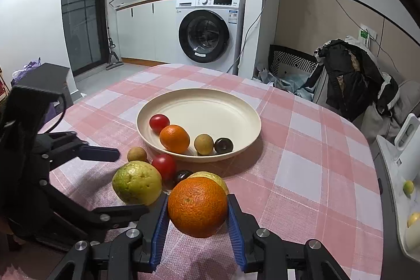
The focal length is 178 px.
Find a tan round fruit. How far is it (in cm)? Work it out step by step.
Location: (204, 144)
Endpoints: (193, 144), (214, 144)
Size in the image = 214 − 193 = 21 px
True size ≈ 2.6 cm
Depth = focal length × true size ÷ size in the image = 178 × 2.6 ÷ 21 = 22.0 cm
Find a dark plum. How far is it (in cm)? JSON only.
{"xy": [223, 145], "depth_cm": 23.2}
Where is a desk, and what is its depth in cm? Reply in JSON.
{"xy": [304, 188], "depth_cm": 21.0}
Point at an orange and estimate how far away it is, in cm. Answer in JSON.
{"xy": [174, 138], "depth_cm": 22.3}
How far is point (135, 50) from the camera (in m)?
1.961
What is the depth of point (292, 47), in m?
1.396
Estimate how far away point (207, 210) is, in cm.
9.8
